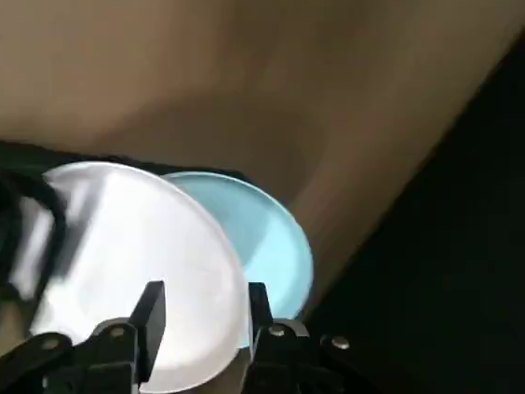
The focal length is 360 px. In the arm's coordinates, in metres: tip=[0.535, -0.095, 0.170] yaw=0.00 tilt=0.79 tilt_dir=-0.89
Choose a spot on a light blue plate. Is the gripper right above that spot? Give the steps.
Light blue plate: at (269, 240)
Going straight down, the gripper lands at: (97, 126)
Error right in the image ≈ 0.105 m
Error up in the image ≈ -0.116 m
Image right, in the arm's axes = (cos(yaw), sin(yaw)) = (cos(0.00), sin(0.00)) = (1.000, 0.000)
Image up, in the arm's axes = (-sin(yaw), cos(yaw)) = (0.000, 1.000)
Move = error right * image right + error up * image up = 0.105 * (1.000, 0.000) + (-0.116) * (0.000, 1.000) = (0.105, -0.116) m
New position = tip + move = (0.535, -0.095) + (0.105, -0.116) = (0.640, -0.211) m
Length of the move = sqrt(0.105^2 + (-0.116)^2) = 0.156 m
Lined up (within 0.02 m)? 0.156 >= 0.02, so no
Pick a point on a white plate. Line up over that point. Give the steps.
White plate: at (139, 231)
Going straight down, the gripper lands at: (97, 126)
Error right in the image ≈ 0.000 m
Error up in the image ≈ -0.063 m
Image right, in the arm's axes = (cos(yaw), sin(yaw)) = (cos(0.00), sin(0.00)) = (1.000, 0.000)
Image up, in the arm's axes = (-sin(yaw), cos(yaw)) = (0.000, 1.000)
Move = error right * image right + error up * image up = 0.000 * (1.000, 0.000) + (-0.063) * (0.000, 1.000) = (0.000, -0.063) m
New position = tip + move = (0.535, -0.095) + (0.000, -0.063) = (0.535, -0.158) m
Length of the move = sqrt(0.000^2 + (-0.063)^2) = 0.063 m
Lined up to begin with (within 0.02 m)? 0.063 >= 0.02, so no
